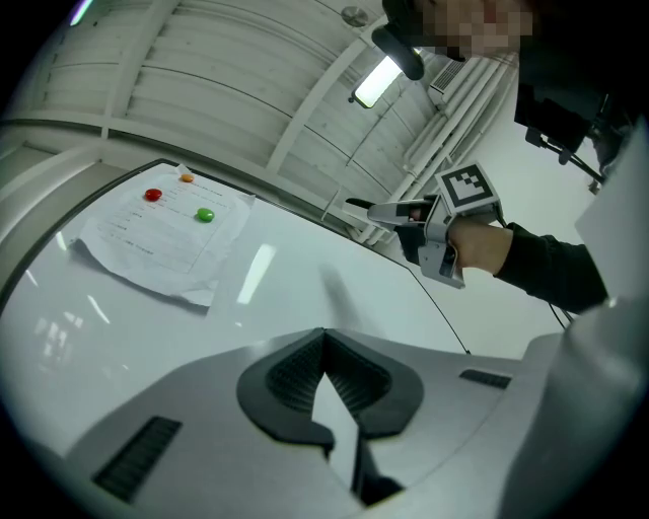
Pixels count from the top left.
the depth at pixel <414, 257>, in millimetres? Reply in plain English.
Roughly 256 mm from the viewpoint.
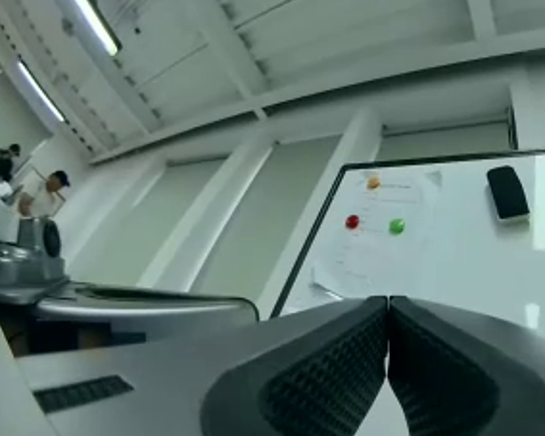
the depth at pixel <298, 16>, in millimetres? Reply in plain English.
Roughly 1631 mm from the viewpoint.
